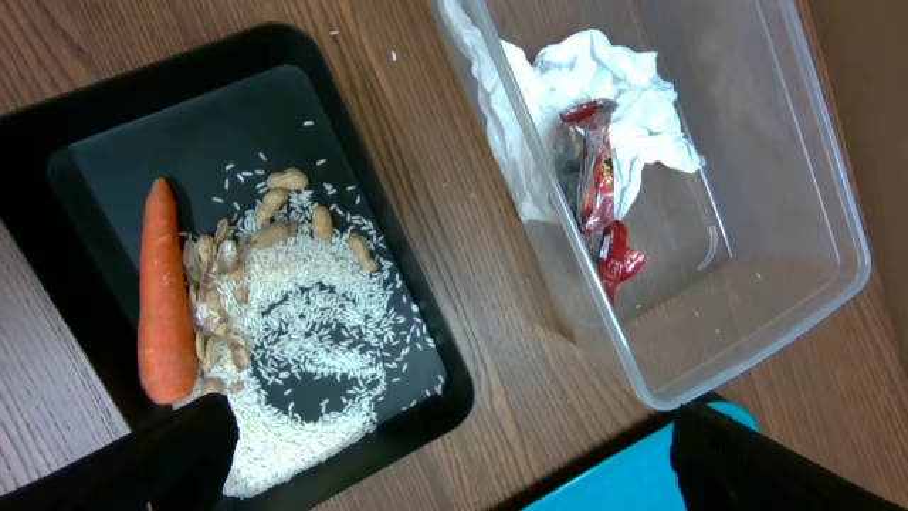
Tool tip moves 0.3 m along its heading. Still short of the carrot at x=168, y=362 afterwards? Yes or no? no
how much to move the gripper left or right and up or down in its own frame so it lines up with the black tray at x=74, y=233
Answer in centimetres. 22.9 cm left; 3.5 cm down
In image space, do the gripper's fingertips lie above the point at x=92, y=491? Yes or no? yes
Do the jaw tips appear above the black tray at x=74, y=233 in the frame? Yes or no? no
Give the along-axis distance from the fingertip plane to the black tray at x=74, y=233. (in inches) 7.1 in
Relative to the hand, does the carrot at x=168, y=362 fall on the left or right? left
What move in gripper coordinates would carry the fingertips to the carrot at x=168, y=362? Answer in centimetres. 16.9 cm left; 10.1 cm down; 14.2 cm forward
